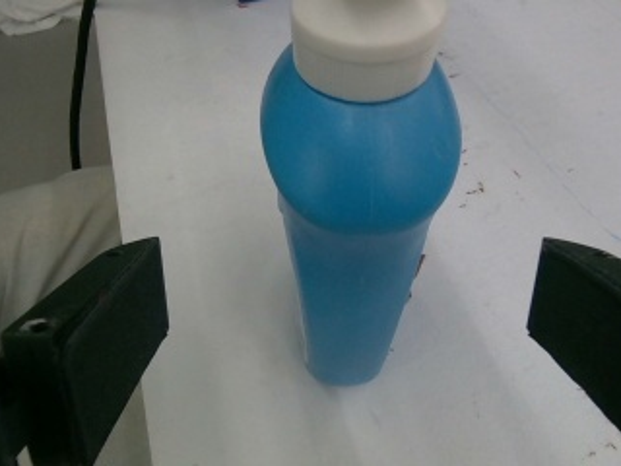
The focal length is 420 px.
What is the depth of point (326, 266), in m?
0.12
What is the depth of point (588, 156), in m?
0.31
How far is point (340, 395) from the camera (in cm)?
22.6
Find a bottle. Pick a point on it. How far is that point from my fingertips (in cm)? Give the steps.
Where the fingertips would meet: at (341, 257), depth ≈ 11.2 cm
Bottle: at (361, 121), depth ≈ 9.3 cm
Ahead = object depth - fingertip depth = 9.3 - 11.2 = -1.9 cm
Right of the fingertips ≈ 0.3 cm
Down from the fingertips ≈ -3.1 cm
Total distance = √(ahead² + right² + down²) = √((-1.9)² + 0.3² + (-3.1)²) = 3.6 cm
